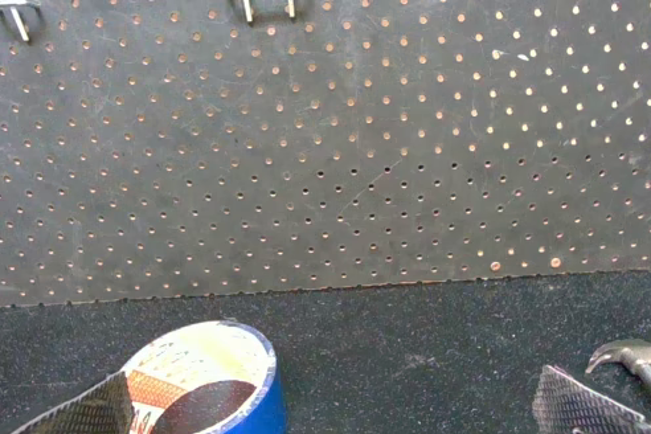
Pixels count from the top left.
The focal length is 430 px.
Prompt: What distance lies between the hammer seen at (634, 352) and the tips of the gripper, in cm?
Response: around 25.6 cm

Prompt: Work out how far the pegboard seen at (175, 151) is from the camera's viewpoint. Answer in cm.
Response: around 32.7 cm

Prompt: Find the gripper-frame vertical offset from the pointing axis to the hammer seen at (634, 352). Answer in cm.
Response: 11.5 cm down

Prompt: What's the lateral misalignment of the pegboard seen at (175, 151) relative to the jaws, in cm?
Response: 12.5 cm left

